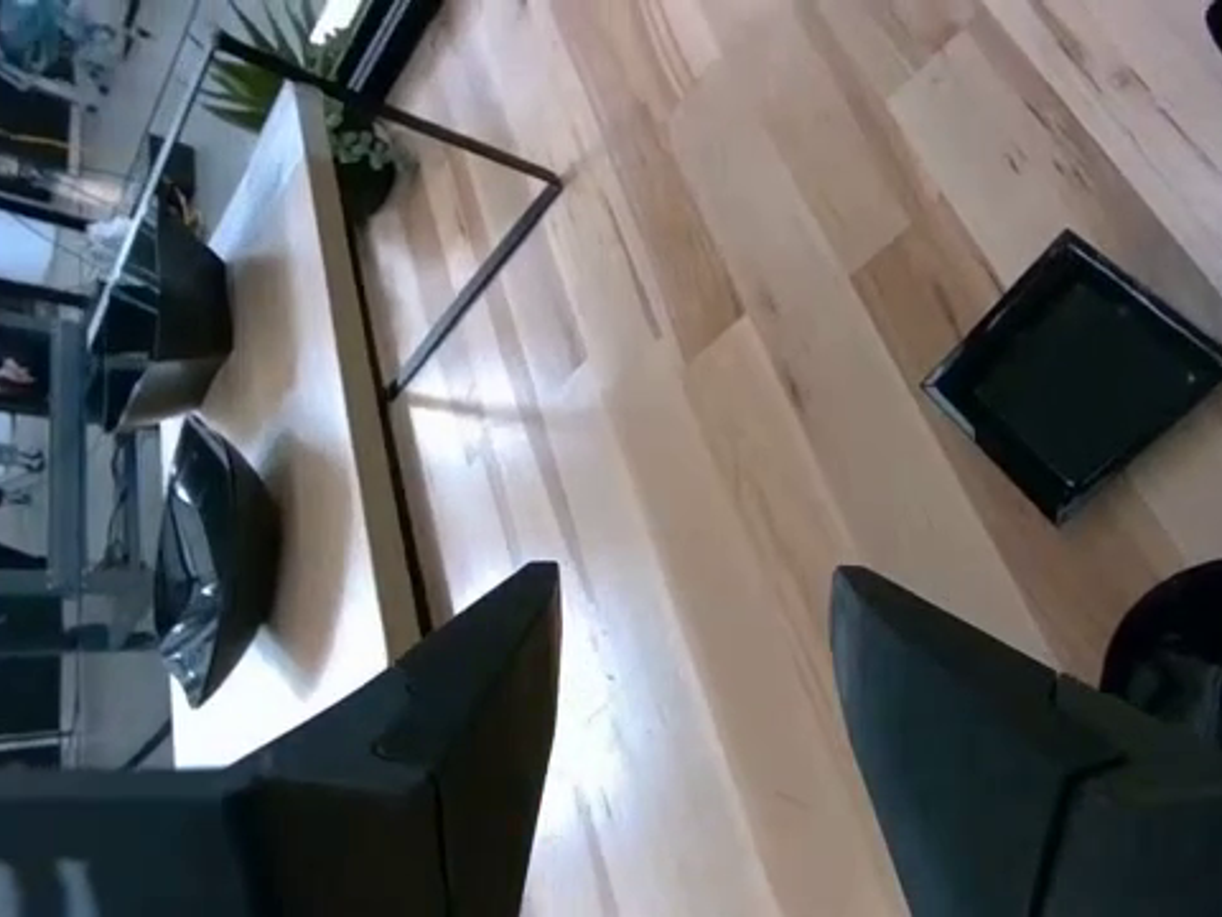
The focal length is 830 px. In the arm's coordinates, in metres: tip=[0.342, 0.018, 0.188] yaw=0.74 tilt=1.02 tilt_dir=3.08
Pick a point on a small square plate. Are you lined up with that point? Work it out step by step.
Small square plate: at (1078, 370)
Where the gripper would land if lowered vertically: (1165, 666)
Offset right in the image ~ -0.006 m
Offset up in the image ~ 0.088 m
Image right, in the arm's axes = (cos(yaw), sin(yaw)) = (cos(0.74), sin(0.74)) = (0.738, 0.674)
Image up, in the arm's axes = (-sin(yaw), cos(yaw)) = (-0.674, 0.738)
Move = offset right * image right + offset up * image up = -0.006 * (0.738, 0.674) + 0.088 * (-0.674, 0.738) = (-0.064, 0.061) m
Goal = tip + move = (0.342, 0.018) + (-0.064, 0.061) = (0.278, 0.079) m
Length of the move = sqrt((-0.064)**2 + 0.061**2) = 0.088 m
Lined up (within 0.02 m)? 0.088 >= 0.02, so no
